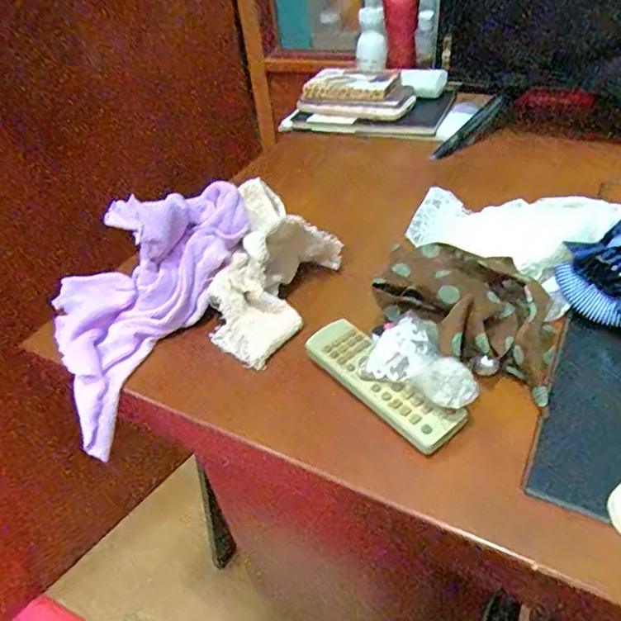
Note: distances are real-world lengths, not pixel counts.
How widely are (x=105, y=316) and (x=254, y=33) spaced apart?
0.73 metres

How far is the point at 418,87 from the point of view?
2.400 ft

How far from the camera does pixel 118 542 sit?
1.07 m

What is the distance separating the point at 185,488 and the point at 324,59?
0.94 metres

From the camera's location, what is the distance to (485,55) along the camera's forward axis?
0.64 meters

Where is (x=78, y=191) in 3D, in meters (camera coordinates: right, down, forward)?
(-0.211, -0.108, 0.465)

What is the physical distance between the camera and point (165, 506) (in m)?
1.11

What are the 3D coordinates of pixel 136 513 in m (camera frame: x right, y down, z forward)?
(-0.383, 0.447, 1.129)

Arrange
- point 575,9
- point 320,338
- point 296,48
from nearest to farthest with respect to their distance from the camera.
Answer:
point 320,338 < point 575,9 < point 296,48

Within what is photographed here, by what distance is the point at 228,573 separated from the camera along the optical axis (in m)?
1.02

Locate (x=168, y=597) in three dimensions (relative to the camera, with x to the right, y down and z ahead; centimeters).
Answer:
(-28.1, 56.6, 101.0)

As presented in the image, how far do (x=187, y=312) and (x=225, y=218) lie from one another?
0.279 ft

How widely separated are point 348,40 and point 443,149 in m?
0.43

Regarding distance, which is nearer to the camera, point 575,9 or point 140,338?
point 140,338

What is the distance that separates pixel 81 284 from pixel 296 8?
0.69 m

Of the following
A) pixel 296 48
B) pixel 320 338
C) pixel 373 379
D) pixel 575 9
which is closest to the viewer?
pixel 373 379

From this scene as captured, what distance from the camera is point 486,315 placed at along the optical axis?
35.2cm

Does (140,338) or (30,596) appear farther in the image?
(30,596)

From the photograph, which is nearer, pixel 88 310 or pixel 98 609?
pixel 88 310

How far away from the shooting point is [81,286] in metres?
0.47

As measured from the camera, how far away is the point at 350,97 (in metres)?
0.70

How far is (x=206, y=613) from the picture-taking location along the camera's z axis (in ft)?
3.24

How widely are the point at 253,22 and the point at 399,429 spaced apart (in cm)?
85.9
